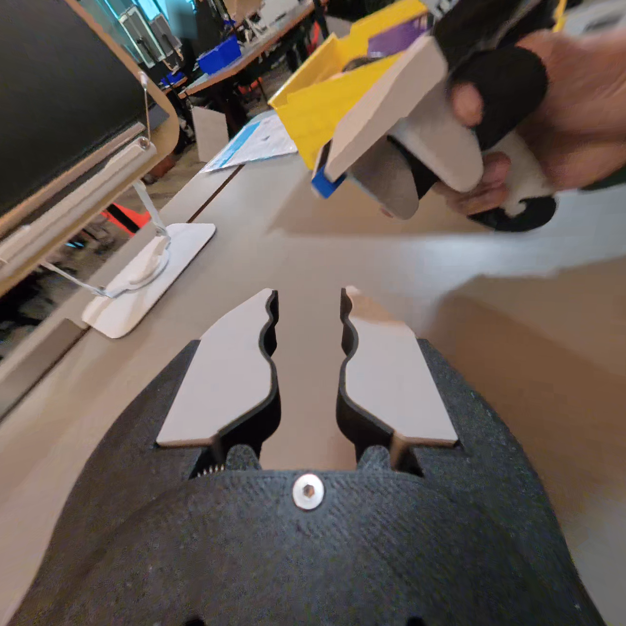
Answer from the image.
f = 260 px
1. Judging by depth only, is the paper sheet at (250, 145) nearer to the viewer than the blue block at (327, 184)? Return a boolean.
false
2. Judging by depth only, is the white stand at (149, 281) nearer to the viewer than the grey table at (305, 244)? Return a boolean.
false
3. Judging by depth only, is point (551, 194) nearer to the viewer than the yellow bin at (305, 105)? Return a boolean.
true
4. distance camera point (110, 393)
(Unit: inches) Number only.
11.6
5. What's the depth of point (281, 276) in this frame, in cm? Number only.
29.7
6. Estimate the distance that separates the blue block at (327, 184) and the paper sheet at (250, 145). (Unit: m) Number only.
0.600
